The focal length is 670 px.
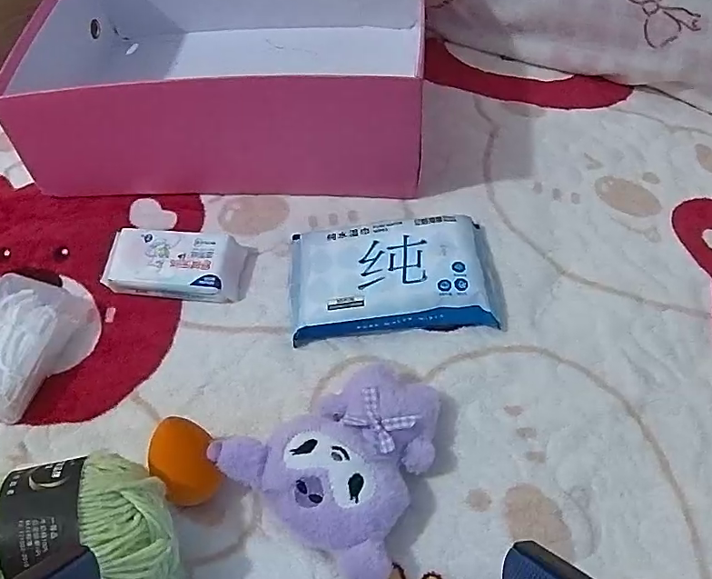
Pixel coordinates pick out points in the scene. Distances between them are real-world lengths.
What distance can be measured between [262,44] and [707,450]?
0.474 metres

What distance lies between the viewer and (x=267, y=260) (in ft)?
1.460

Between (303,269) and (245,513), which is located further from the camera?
(303,269)

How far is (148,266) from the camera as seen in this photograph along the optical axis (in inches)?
16.59

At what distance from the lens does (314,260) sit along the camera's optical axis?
42.2 centimetres

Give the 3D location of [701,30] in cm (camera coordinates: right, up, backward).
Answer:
(28.0, 21.9, -47.1)

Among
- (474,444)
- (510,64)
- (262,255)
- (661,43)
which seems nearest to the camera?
(474,444)

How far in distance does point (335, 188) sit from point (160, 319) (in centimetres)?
14.8

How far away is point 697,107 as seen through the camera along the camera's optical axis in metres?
0.518

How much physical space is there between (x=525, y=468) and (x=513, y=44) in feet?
1.201

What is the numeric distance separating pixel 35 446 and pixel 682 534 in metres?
0.371

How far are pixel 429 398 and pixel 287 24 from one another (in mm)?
386

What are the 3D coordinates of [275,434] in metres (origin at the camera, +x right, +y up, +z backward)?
(-0.041, -0.073, -0.338)

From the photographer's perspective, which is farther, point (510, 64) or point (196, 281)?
point (510, 64)

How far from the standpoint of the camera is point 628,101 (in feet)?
1.706

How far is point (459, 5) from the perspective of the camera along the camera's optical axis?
536mm

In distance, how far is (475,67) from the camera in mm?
545

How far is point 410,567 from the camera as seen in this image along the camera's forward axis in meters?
0.313

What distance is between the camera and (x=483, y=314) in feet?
1.284

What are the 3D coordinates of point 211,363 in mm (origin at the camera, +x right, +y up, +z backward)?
(-86, -43, -396)

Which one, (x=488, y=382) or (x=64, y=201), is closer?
(x=488, y=382)

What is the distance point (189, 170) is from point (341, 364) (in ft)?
0.584

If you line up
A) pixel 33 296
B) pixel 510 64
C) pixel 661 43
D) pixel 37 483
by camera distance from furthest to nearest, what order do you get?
1. pixel 510 64
2. pixel 661 43
3. pixel 33 296
4. pixel 37 483
